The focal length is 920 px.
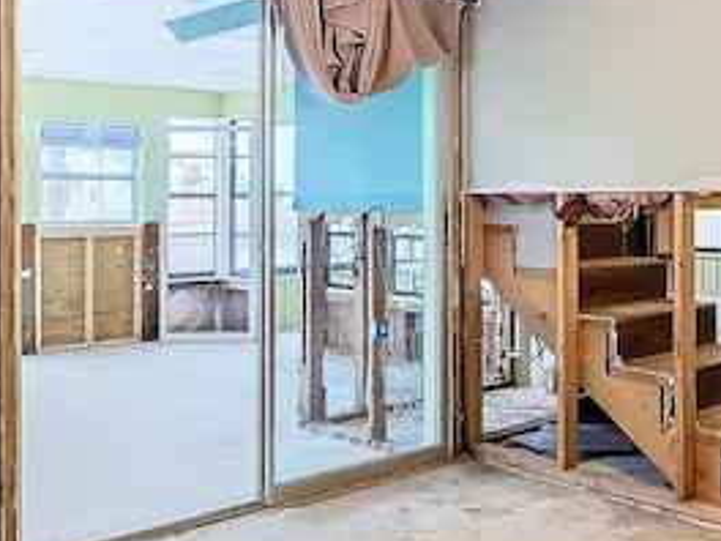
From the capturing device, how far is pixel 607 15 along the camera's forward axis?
3818 millimetres

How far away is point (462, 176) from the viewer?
4.55 meters

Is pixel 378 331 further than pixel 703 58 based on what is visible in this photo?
Yes

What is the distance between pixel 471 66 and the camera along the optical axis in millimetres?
4479

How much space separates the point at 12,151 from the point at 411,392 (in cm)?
331

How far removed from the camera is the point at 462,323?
15.0 ft

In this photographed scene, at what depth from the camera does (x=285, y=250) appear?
978cm

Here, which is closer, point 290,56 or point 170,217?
point 290,56

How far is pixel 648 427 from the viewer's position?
3815 millimetres

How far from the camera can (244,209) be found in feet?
32.4

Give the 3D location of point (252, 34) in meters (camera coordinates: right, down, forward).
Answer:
(-0.74, -1.72, 6.87)

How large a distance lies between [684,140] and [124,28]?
4720 mm

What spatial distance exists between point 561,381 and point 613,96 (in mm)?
1336

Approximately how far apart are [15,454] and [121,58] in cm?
540

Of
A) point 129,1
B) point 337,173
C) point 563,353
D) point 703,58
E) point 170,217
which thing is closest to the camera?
point 703,58

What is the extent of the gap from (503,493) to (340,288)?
150 inches

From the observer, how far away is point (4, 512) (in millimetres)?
3442

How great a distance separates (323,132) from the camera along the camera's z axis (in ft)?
16.5

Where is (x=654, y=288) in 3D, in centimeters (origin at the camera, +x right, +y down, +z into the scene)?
(151, 9, 453)

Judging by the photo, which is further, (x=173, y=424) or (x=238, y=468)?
(x=173, y=424)

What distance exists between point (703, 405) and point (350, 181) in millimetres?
2170

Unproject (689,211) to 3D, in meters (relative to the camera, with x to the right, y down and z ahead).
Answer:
(1.35, -0.24, 3.57)

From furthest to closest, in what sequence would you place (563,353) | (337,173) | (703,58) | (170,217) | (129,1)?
(170,217) > (129,1) > (337,173) > (563,353) > (703,58)
